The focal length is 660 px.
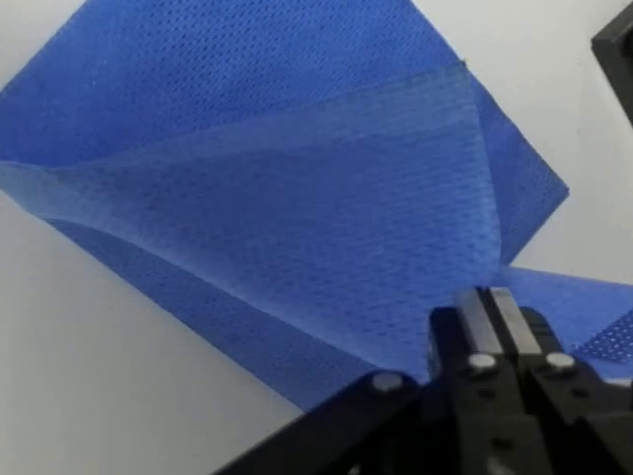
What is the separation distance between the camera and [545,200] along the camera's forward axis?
0.37 metres

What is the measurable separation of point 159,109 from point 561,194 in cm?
23.2

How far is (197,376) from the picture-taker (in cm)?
33.0

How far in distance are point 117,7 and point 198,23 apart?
0.106ft

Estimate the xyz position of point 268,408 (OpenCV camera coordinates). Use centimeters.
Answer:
(-2.5, 8.9, 34.6)

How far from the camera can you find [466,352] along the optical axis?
5.22 inches

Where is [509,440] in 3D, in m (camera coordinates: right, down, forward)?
(0.028, 0.030, 0.095)

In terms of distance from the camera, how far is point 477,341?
0.14m

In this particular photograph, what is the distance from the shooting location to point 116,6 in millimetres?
278

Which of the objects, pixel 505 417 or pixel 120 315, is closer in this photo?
pixel 505 417

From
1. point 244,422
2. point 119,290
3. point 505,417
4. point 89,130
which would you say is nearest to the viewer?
point 505,417

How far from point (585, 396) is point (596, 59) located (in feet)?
1.02

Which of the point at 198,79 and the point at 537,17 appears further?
the point at 537,17

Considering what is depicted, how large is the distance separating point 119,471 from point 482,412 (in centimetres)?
26.6

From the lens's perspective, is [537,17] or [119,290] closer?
[119,290]

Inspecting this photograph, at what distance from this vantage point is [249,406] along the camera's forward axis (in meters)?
0.34

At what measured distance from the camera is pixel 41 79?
0.28 m

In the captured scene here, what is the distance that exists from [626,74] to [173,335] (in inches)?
11.06

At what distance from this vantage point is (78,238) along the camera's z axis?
0.30 m

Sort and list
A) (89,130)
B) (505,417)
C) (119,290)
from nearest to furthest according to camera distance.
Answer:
(505,417) → (89,130) → (119,290)

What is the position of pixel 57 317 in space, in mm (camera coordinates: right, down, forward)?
(-117, 36, 306)

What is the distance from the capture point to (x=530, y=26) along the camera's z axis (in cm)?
35.7

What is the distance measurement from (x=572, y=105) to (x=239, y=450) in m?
0.27
